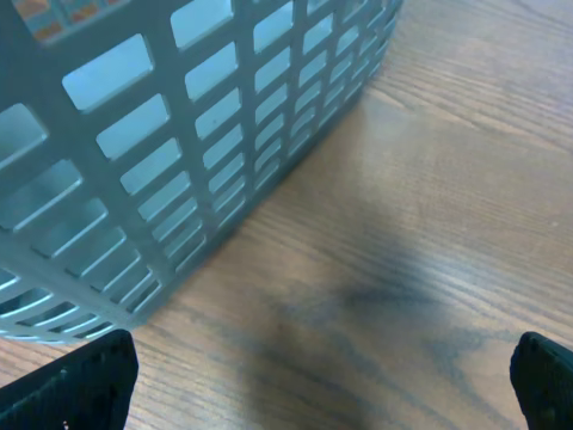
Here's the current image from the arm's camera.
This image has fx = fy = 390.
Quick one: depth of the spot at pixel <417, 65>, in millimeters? Around 385 millimeters.
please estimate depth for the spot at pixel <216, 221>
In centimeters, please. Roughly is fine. Around 24 centimeters.
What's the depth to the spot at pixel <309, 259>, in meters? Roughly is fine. Around 0.28 meters.
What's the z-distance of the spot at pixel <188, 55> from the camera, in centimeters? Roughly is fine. Around 13 centimeters.
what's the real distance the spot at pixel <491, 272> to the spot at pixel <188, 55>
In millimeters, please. Around 250 millimeters.
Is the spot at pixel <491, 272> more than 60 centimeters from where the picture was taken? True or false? False.
